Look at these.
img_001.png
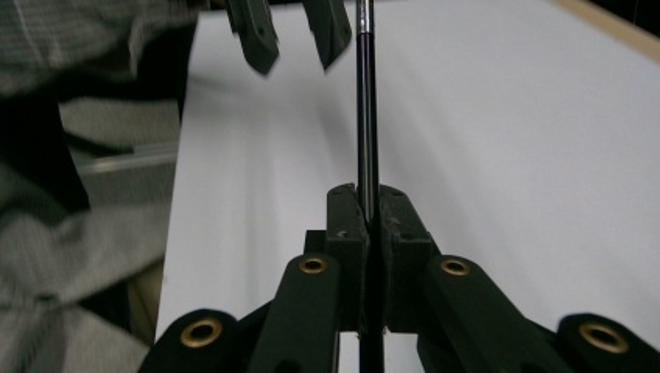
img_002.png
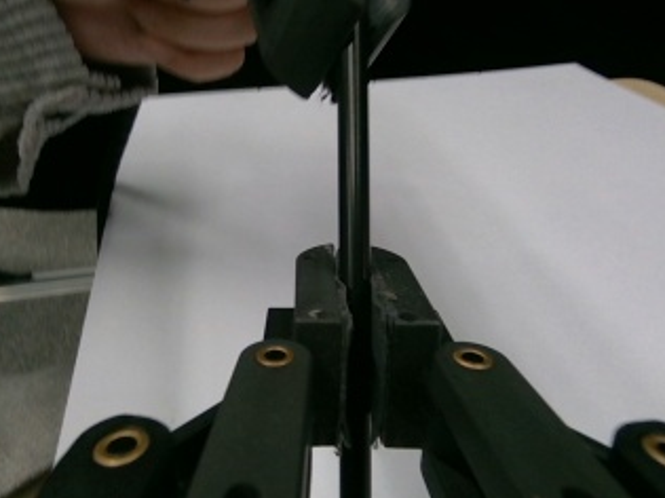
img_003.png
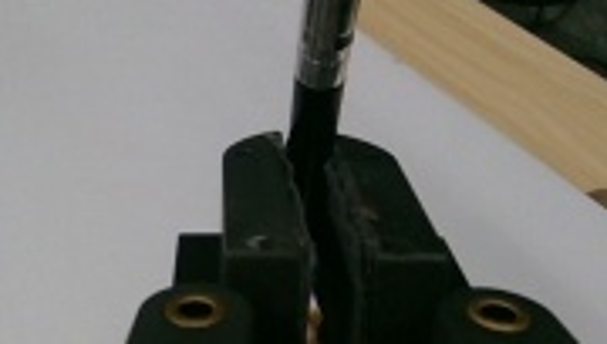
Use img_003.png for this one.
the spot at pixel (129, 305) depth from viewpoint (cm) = 34.1
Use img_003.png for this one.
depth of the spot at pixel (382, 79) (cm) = 43.3
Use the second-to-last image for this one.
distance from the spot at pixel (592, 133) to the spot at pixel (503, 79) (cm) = 14.0
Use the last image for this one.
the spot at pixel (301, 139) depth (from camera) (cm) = 10.2
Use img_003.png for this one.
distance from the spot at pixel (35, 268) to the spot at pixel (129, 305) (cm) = 5.3
